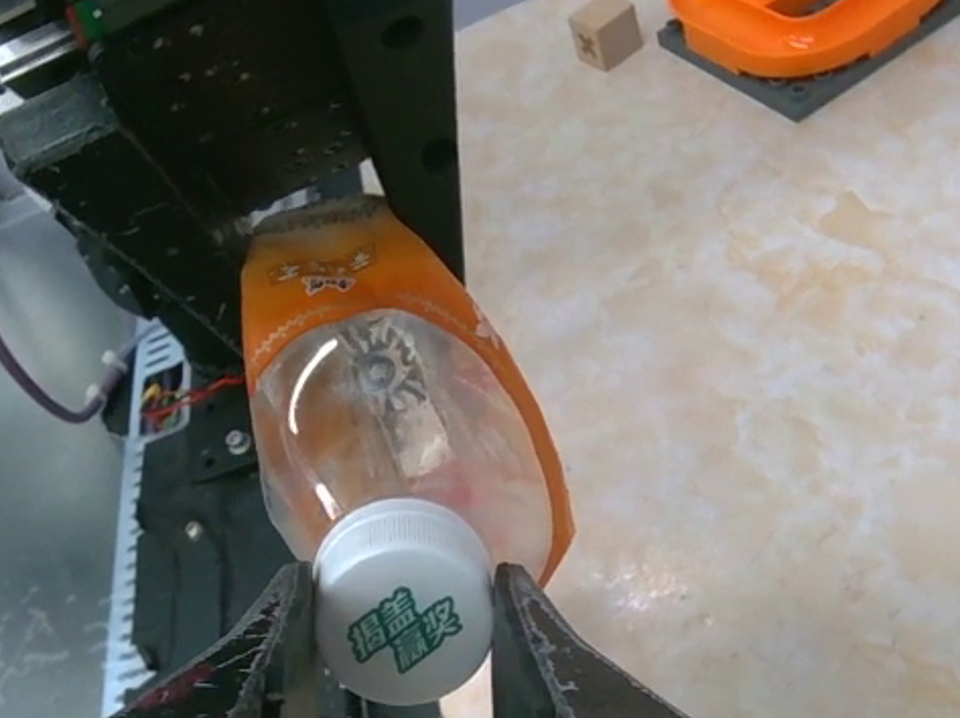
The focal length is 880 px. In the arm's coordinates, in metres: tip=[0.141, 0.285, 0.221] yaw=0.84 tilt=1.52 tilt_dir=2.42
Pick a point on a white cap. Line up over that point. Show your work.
White cap: pixel (400, 560)
Where the gripper would land: (411, 587)
Gap right in the image ~ 0.005 m
Gap up in the image ~ -0.005 m (measured in the arm's xy plane; from this camera angle, the point appears above the landing spot)
Image right, in the arm's axes = (cos(yaw), sin(yaw)) = (cos(0.84), sin(0.84)) = (0.667, 0.745)
Image up, in the arm's axes = (-sin(yaw), cos(yaw)) = (-0.745, 0.667)
Move = gap right * image right + gap up * image up = 0.005 * (0.667, 0.745) + (-0.005) * (-0.745, 0.667) = (0.007, 0.000) m
Target = tip + move = (0.141, 0.285) + (0.007, 0.000) = (0.148, 0.285) m
Length of the move = sqrt(0.007**2 + 0.000**2) = 0.007 m
Lined up to begin with (within 0.02 m)? 0.007 < 0.02, so yes
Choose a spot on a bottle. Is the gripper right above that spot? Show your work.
Bottle: pixel (413, 481)
Where the gripper would land: (411, 587)
Gap right in the image ~ 0.002 m
Gap up in the image ~ 0.019 m
Image right, in the arm's axes = (cos(yaw), sin(yaw)) = (cos(0.84), sin(0.84)) = (0.667, 0.745)
Image up, in the arm's axes = (-sin(yaw), cos(yaw)) = (-0.745, 0.667)
Move = gap right * image right + gap up * image up = 0.002 * (0.667, 0.745) + 0.019 * (-0.745, 0.667) = (-0.013, 0.014) m
Target = tip + move = (0.141, 0.285) + (-0.013, 0.014) = (0.128, 0.299) m
Length of the move = sqrt((-0.013)**2 + 0.014**2) = 0.019 m
Lined up (within 0.02 m)? 0.019 < 0.02, so yes
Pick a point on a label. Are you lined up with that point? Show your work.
Label: pixel (400, 627)
Where the gripper would land: (411, 587)
Gap right in the image ~ 0.001 m
Gap up in the image ~ -0.012 m
Image right, in the arm's axes = (cos(yaw), sin(yaw)) = (cos(0.84), sin(0.84)) = (0.667, 0.745)
Image up, in the arm's axes = (-sin(yaw), cos(yaw)) = (-0.745, 0.667)
Move = gap right * image right + gap up * image up = 0.001 * (0.667, 0.745) + (-0.012) * (-0.745, 0.667) = (0.010, -0.007) m
Target = tip + move = (0.141, 0.285) + (0.010, -0.007) = (0.151, 0.278) m
Length of the move = sqrt(0.010**2 + (-0.007)**2) = 0.012 m
Lined up (within 0.02 m)? 0.012 < 0.02, so yes
